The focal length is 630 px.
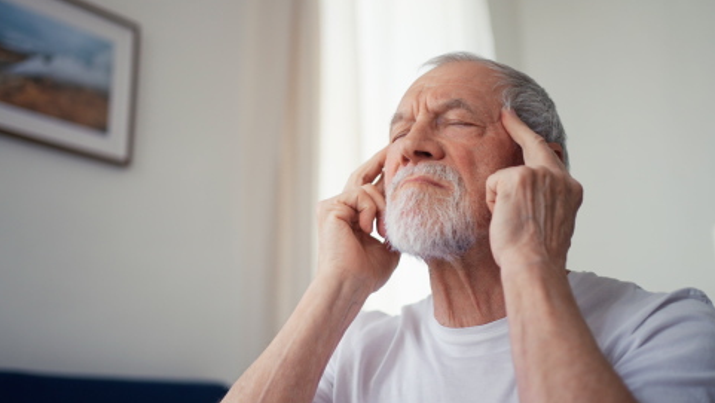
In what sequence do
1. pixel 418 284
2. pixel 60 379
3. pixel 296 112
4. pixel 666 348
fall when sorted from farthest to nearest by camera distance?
pixel 296 112, pixel 418 284, pixel 60 379, pixel 666 348

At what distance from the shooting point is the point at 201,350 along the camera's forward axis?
2.31m

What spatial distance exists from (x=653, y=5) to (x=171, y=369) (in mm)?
2237

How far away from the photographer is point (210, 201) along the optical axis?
8.07 ft

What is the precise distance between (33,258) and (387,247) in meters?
1.32

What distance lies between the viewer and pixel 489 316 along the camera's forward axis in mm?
1080

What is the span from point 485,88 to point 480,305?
1.38 ft

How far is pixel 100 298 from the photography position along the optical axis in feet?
6.86

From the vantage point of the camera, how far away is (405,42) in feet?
8.38

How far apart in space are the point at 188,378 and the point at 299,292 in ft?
1.66

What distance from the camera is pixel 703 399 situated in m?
0.73

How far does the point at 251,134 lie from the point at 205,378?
959mm

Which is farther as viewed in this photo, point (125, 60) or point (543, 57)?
point (543, 57)

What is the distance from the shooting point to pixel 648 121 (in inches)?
92.5

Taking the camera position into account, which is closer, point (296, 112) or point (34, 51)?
point (34, 51)

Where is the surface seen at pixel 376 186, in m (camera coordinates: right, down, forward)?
(0.04, -0.03, 1.31)

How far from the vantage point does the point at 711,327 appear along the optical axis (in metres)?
0.83

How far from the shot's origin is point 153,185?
7.59ft

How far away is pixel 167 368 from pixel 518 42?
199 centimetres

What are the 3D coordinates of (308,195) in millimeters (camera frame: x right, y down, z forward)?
(-186, -22, 2381)

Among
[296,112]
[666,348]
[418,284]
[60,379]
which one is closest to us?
[666,348]

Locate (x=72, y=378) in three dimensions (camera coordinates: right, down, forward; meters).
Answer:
(-0.85, 0.52, 1.83)

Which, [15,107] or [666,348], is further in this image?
[15,107]
